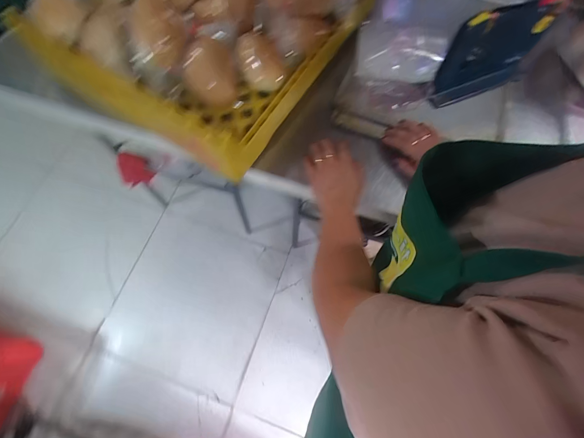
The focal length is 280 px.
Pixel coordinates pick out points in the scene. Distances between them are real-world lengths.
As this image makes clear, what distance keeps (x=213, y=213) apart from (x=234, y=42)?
772mm

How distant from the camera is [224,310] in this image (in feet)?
3.654

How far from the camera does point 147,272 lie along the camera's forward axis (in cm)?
112.2

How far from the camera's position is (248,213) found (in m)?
1.244

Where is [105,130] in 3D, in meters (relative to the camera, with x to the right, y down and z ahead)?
(-0.376, -0.178, 0.567)

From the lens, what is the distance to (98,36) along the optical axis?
461 mm

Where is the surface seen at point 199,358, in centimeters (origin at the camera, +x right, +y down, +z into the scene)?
(-34.0, 51.5, 104.0)

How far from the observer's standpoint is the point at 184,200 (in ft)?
3.896

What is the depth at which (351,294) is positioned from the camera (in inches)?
10.28

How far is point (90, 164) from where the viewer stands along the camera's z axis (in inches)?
47.09

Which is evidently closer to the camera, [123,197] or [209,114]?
[209,114]

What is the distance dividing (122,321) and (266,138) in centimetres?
94.9

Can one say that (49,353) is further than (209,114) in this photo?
Yes

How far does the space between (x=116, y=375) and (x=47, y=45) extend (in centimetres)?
100.3

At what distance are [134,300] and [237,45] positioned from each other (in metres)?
0.976

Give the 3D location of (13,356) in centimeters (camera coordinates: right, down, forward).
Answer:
(-85.1, 41.9, 86.2)

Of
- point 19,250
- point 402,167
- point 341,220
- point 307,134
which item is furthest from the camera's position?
point 19,250

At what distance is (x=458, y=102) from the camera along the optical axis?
570 mm

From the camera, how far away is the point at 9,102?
1.819 ft

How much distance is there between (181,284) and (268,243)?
0.380 m

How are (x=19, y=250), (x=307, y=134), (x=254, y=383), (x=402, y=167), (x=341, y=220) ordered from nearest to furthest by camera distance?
(x=341, y=220)
(x=402, y=167)
(x=307, y=134)
(x=254, y=383)
(x=19, y=250)

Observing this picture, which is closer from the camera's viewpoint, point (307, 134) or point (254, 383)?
point (307, 134)

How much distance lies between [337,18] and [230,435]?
4.039 ft
